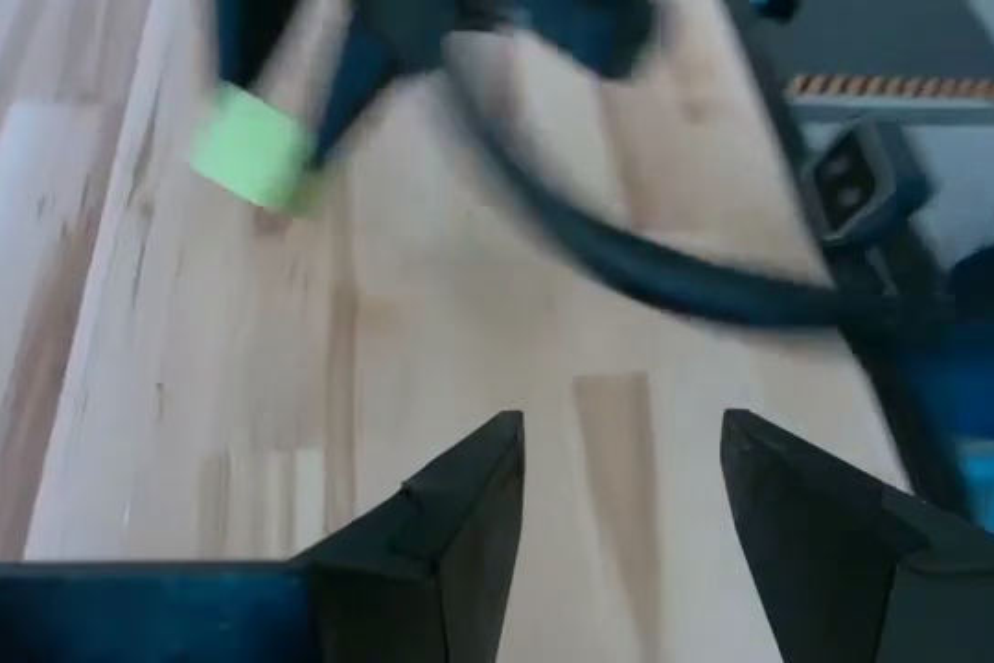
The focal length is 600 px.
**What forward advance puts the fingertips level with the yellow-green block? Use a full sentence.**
In the gripper's forward direction, the gap from the tips to the yellow-green block measures 0.087 metres.

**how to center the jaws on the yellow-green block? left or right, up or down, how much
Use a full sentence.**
For the TCP to aim directly at the yellow-green block, the required in-plane correction is 0.105 metres to the left and 0.050 metres up.

